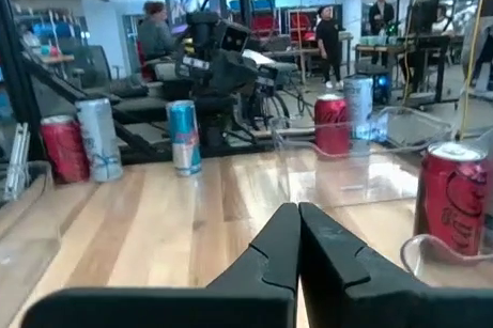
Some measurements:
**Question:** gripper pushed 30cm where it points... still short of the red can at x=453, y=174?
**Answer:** No

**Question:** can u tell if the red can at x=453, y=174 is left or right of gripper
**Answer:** Right!

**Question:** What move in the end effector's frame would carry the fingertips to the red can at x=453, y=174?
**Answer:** 17.2cm to the right / 7.6cm down / 21.0cm forward

